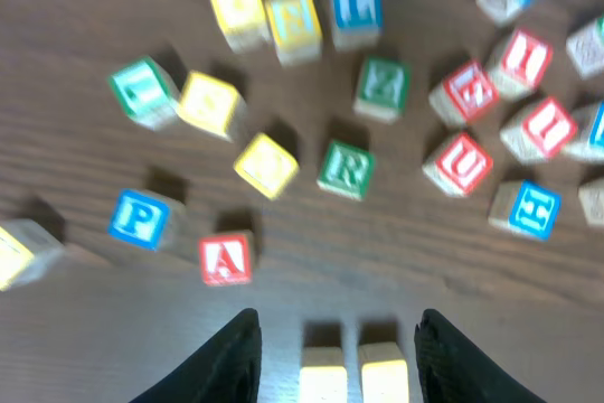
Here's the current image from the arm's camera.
1. Lateral offset, tool tip to the yellow cube @ (213, 105)?
A) 0.08m right
B) 0.08m left
B) 0.08m left
2. How much further along its pointing direction must the tool tip go to reach the level of the wooden block @ (18, 247)?
A) 0.25m
B) 0.11m
B) 0.11m
3. how much left or right till im lined up with the wooden block @ (18, 247)
A) 0.19m right
B) 0.19m left
B) 0.19m left
4. Teleop check: in the wrist view, should I jog up or down to line up with the yellow cube @ (213, 105), and how far?
A) 0.03m down
B) 0.03m up
B) 0.03m up
